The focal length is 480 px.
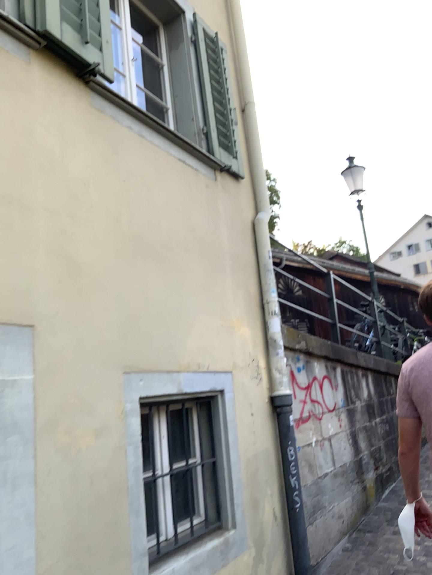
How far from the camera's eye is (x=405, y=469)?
2.04 meters

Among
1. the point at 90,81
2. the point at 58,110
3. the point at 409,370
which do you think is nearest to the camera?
the point at 409,370

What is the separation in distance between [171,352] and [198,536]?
3.38 feet

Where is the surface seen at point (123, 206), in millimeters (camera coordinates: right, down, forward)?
(-477, -407, 2477)

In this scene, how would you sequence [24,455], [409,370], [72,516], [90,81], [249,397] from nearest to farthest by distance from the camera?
[24,455]
[72,516]
[409,370]
[90,81]
[249,397]

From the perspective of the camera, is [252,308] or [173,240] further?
[252,308]

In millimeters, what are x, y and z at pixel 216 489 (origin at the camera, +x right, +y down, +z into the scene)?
(-5, 1216, 2881)

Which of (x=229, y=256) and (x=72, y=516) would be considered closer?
(x=72, y=516)

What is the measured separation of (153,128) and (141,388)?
58.9 inches

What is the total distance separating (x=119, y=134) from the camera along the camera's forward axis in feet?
8.43

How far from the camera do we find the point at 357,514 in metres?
4.74

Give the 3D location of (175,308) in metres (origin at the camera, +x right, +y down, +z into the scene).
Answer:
(-0.23, 0.12, 2.70)

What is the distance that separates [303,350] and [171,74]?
2512mm

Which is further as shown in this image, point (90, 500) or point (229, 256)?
point (229, 256)

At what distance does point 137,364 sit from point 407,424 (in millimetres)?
1235

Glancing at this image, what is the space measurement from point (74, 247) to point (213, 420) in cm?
144

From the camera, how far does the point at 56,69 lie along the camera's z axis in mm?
2240

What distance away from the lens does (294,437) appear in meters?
3.55

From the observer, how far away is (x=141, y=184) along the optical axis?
266 centimetres

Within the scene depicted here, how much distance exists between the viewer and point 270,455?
3.22 m

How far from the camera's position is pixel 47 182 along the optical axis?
205 centimetres

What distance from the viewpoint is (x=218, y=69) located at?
373cm

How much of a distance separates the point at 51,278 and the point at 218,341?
1.31 m
